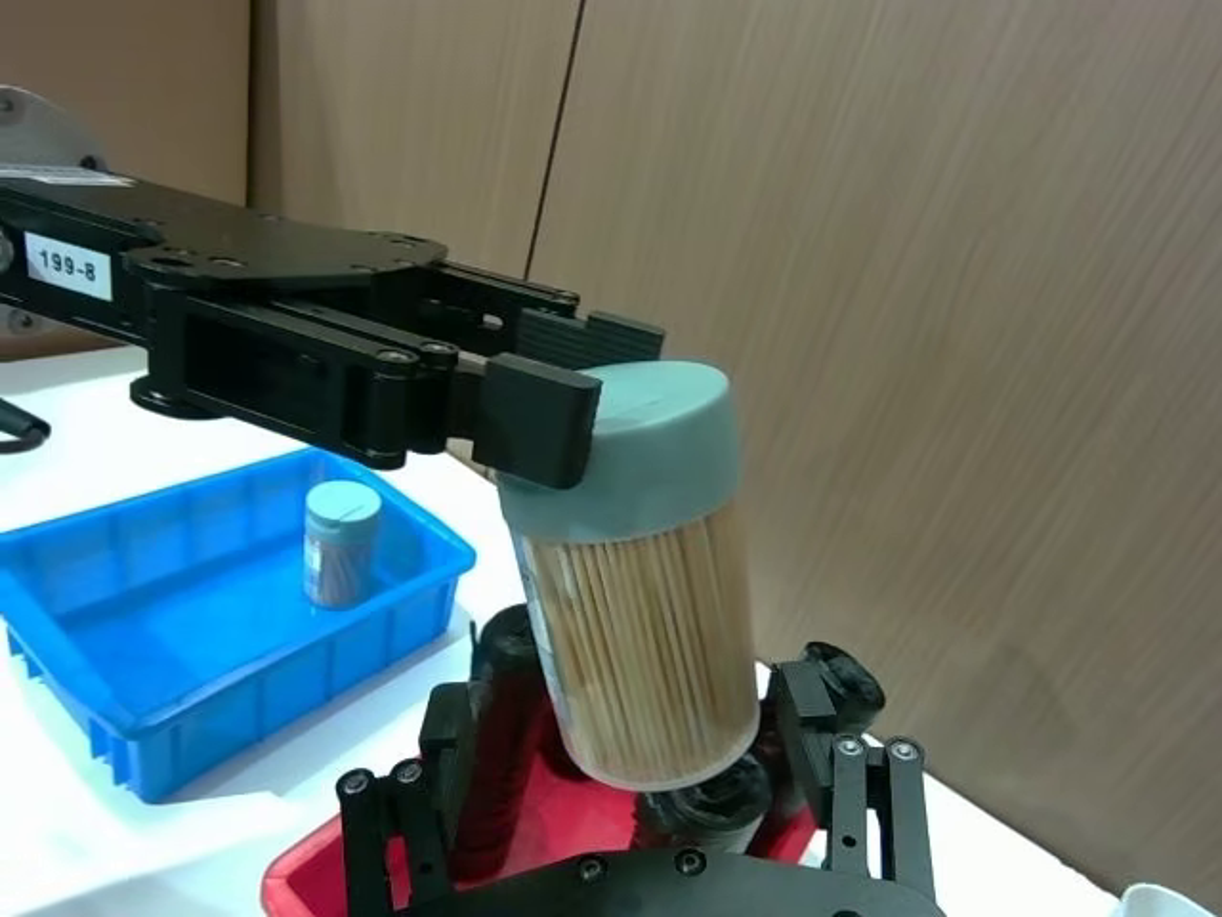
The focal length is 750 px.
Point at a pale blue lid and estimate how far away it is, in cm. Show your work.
Position in the image: (340, 507)
Edges: (307, 506), (377, 516)
Size in pixels = sqrt((377 - 307)^2 + (516 - 506)^2) = 71 px
Actual size ≈ 4.6 cm
Distance = focal length * actual size / size in pixels = 750 * 4.6 / 71 = 48.6 cm
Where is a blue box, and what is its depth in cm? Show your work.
Position in the image: (159, 610)
Edges: (47, 686), (391, 487)
Size in pixels = sqrt((391 - 47)^2 + (686 - 487)^2) = 397 px
Actual size ≈ 24.3 cm
Distance = focal length * actual size / size in pixels = 750 * 24.3 / 397 = 45.9 cm
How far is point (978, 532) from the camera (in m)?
0.49
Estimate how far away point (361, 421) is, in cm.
11.8
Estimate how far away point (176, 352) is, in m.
0.12
